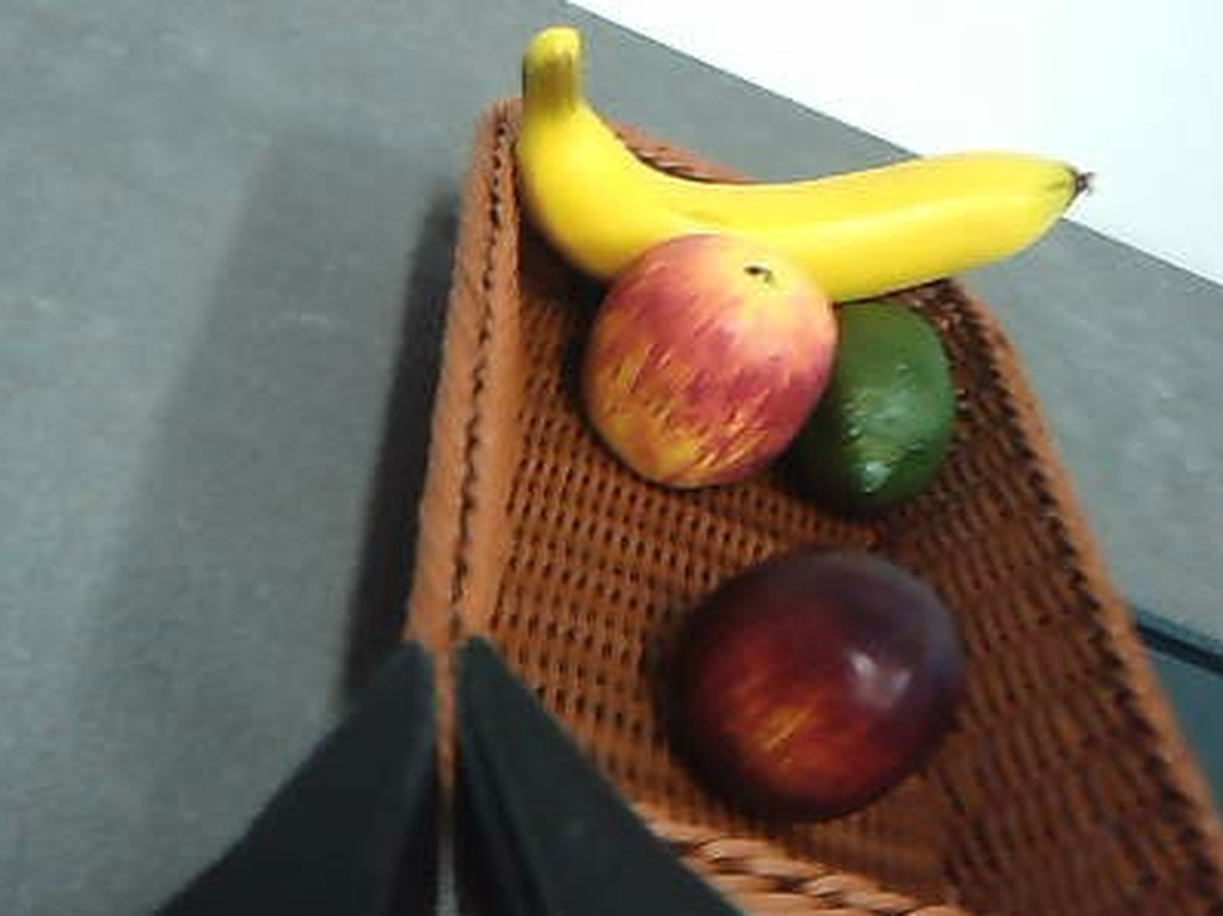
The span of the plum from edge to edge is 7.1 cm.
The photo places the brown wicker basket at a depth of 33.1 cm.
